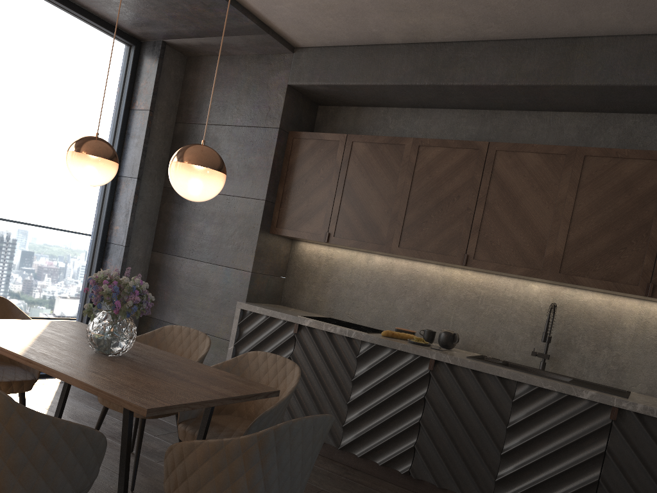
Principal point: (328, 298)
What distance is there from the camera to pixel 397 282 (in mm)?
4539

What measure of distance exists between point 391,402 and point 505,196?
1.59 meters

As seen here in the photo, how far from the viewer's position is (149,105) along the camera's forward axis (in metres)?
4.91

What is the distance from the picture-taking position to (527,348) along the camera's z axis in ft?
13.2

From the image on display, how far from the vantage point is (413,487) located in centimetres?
379

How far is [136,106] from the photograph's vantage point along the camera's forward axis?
16.4 feet

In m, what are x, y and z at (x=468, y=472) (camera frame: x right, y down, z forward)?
(0.88, 1.10, 3.57)

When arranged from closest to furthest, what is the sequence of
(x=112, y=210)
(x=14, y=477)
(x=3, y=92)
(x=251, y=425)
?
(x=14, y=477) < (x=251, y=425) < (x=3, y=92) < (x=112, y=210)

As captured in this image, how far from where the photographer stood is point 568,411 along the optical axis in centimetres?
333

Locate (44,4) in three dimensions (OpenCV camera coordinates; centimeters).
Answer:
(-214, -222, 428)

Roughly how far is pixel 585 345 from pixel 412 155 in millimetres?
1802

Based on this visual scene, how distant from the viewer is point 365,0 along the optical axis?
141 inches

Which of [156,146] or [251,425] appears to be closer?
[251,425]

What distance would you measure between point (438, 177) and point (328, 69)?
126 centimetres

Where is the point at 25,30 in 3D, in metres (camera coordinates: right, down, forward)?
(-2.25, -1.98, 4.20)

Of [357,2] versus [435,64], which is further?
[435,64]

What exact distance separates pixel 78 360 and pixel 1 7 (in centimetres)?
314

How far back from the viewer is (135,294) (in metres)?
2.53

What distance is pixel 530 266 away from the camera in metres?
3.70

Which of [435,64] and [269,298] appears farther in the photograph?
[269,298]

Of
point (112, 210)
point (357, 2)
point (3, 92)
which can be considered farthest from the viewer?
point (112, 210)

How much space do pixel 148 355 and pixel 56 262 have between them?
2.55 meters

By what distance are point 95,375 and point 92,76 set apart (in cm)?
351
